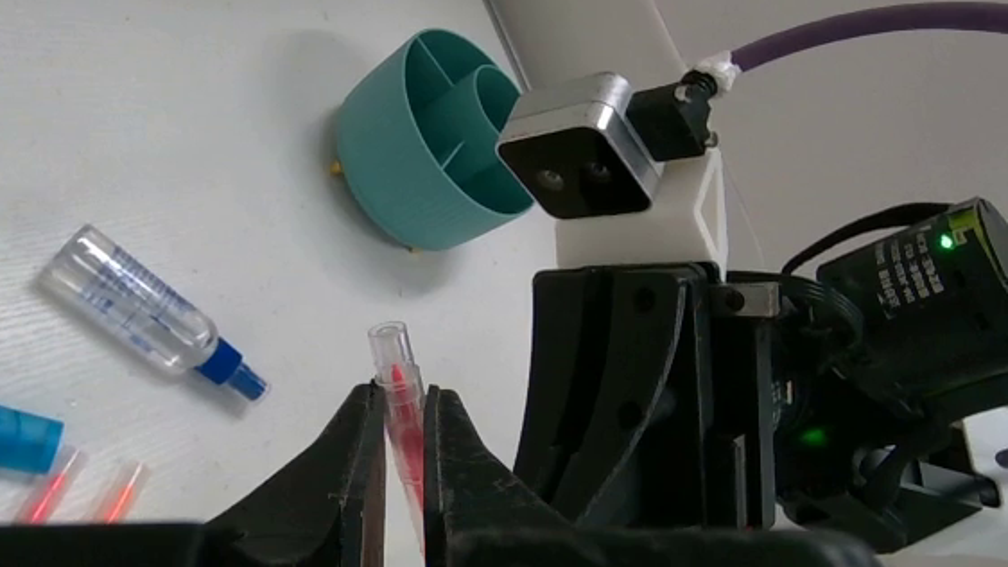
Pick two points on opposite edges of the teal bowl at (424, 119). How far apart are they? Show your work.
Actual span ≈ 13.5 cm
Edge pixels: (393, 53), (479, 233)
Apparent span = √((479 - 393)² + (233 - 53)²) = 199 px
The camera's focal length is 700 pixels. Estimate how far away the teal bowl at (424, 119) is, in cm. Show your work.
Depth = focal length · actual span / apparent span = 700 · 13.5 / 199 = 47.5 cm
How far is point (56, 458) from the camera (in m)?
0.331
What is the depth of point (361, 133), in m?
0.490
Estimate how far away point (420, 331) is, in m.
0.540
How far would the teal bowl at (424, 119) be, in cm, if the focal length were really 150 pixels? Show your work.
Depth = focal length · actual span / apparent span = 150 · 13.5 / 199 = 10.2 cm
